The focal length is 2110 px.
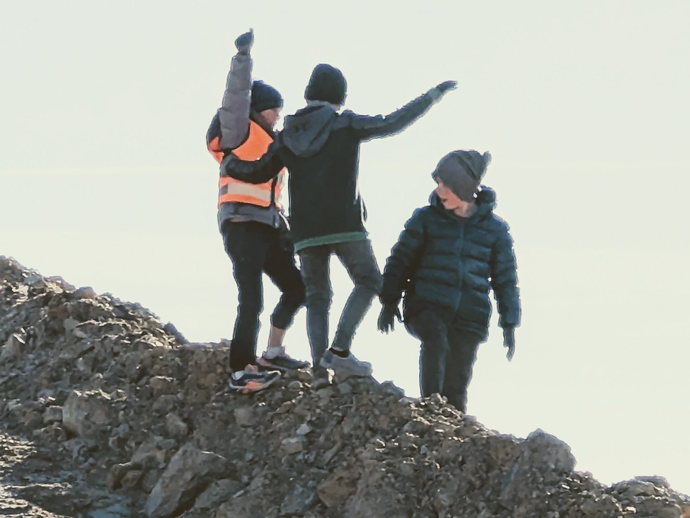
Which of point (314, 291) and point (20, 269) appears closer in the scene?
point (314, 291)

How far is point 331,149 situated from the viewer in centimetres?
1484

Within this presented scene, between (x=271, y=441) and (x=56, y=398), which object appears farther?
(x=56, y=398)

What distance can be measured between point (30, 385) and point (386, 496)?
246 inches

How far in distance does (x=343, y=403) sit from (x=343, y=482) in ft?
4.39

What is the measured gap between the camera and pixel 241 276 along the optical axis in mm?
15455

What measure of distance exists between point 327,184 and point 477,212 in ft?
4.09

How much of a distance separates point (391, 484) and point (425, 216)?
9.13 feet

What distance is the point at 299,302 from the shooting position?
16.1 meters

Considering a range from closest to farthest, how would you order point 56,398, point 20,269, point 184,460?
1. point 184,460
2. point 56,398
3. point 20,269

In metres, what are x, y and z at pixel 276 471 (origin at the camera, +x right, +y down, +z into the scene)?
(-0.46, 1.42, 14.10)

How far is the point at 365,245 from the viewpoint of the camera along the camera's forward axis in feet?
48.9

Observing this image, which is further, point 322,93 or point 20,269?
point 20,269

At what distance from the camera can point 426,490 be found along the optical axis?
12975mm

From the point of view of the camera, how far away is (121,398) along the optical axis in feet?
54.4

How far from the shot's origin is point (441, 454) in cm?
1331

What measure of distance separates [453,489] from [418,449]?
0.84m

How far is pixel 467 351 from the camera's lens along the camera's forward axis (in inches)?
607

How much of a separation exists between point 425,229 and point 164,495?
2748mm

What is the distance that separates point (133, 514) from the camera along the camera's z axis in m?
14.3

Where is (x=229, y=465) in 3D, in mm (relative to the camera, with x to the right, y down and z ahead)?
(-793, 1416, 14471)

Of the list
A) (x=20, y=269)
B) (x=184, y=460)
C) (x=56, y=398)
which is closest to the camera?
(x=184, y=460)

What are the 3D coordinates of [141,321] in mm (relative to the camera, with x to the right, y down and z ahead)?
(-1890, 579, 19630)
